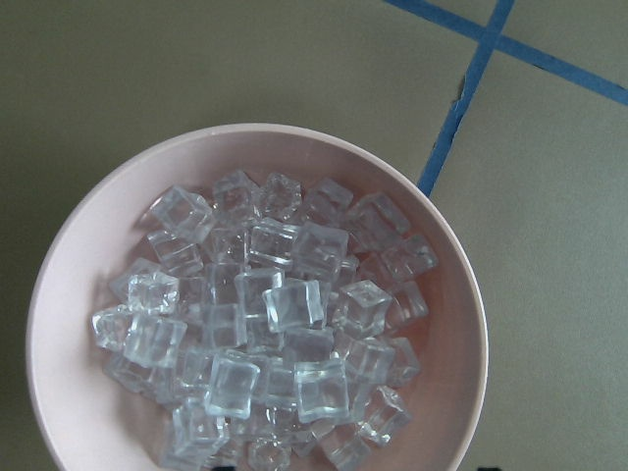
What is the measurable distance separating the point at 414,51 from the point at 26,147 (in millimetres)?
259

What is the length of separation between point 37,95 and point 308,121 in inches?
6.93

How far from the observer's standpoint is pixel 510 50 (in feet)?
0.95

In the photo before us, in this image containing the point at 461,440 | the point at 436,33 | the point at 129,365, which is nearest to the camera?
the point at 461,440

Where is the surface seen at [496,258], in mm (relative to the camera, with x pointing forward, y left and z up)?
(296, -118, -16)

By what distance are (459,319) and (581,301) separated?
0.14m

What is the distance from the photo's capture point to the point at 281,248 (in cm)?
24.0

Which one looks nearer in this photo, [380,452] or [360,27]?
[380,452]

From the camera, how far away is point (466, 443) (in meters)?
0.20

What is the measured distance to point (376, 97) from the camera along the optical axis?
292 millimetres

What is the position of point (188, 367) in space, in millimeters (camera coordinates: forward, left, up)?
(233, 65, -68)

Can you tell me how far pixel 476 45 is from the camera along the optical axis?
29.1 cm

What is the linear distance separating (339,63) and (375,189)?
0.371 feet

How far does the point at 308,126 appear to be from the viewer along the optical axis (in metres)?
0.29

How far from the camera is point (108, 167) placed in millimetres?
295

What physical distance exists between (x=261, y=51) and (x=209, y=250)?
137 millimetres

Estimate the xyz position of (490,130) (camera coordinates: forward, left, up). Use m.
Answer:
(0.293, -0.113, 0.067)

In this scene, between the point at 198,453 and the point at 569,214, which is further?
the point at 569,214

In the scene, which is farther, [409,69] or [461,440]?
[409,69]

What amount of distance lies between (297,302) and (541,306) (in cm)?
18.0

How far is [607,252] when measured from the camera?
0.30 meters

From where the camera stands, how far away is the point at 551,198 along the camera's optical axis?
29.5 cm

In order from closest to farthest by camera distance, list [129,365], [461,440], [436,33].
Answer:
1. [461,440]
2. [129,365]
3. [436,33]
